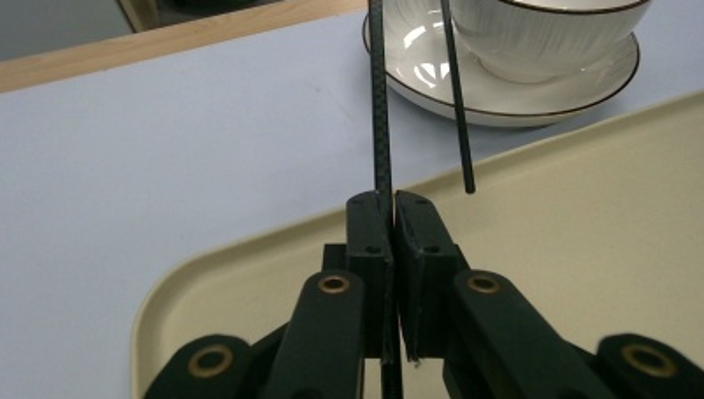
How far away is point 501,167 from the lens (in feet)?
0.709

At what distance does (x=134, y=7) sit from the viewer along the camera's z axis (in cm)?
119.7

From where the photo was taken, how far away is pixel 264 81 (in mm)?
289

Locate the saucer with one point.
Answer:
(502,97)

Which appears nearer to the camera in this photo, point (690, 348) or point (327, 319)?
point (327, 319)

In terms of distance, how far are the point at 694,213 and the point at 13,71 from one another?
53.2 cm

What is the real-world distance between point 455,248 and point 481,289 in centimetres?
1.1

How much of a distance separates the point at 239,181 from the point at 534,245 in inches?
6.57

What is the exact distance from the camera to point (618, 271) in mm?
181

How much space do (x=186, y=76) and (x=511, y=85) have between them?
242mm

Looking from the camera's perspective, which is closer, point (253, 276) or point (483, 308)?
point (483, 308)

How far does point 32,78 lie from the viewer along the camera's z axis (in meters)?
0.341

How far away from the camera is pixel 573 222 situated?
199mm

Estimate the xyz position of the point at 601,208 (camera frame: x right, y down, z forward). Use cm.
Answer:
(13.3, 0.5, 20.3)

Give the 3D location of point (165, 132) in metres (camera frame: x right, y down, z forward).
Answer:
(-0.127, -0.046, 0.259)

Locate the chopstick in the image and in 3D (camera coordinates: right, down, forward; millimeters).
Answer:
[380, 115], at (9, -26, 117)

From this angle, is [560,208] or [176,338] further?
[560,208]

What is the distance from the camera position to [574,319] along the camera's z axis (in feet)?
0.552

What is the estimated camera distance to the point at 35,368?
0.544 feet
